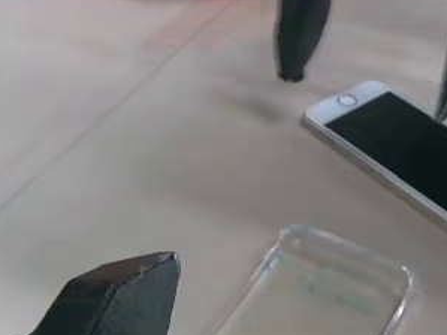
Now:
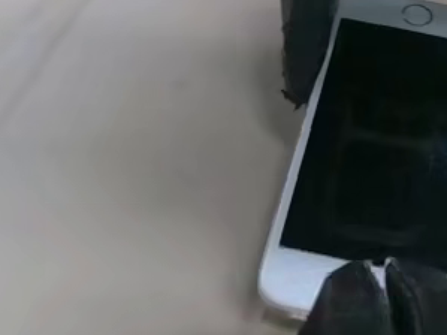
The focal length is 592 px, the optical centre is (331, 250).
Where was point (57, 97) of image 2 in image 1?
[99, 157]
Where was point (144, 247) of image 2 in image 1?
hidden
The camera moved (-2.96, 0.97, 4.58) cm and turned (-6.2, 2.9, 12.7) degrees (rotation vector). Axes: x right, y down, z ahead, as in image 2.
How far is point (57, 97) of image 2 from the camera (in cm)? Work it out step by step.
Same point in image 1: (99, 157)
Lens distortion: small
Corrected for the turn = (99, 157) rotated by (6.2, -2.9, -12.7) degrees = (36, 147)
Disparity in y = 147 - 97 = 50 px
Pixels from centre = 147 - 250 = -103 px
Depth = (focal length · move down - pixels from centre · move ahead) / disparity = (592 · 0.97 - (-103) · 4.58) / 50 = (574.24 - (-471.74)) / 50 = 1045.98 / 50 = 20.9 cm
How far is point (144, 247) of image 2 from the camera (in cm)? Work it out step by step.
Same point in image 1: hidden, so can't triangulate
Estimated depth ≈ 16.3 cm
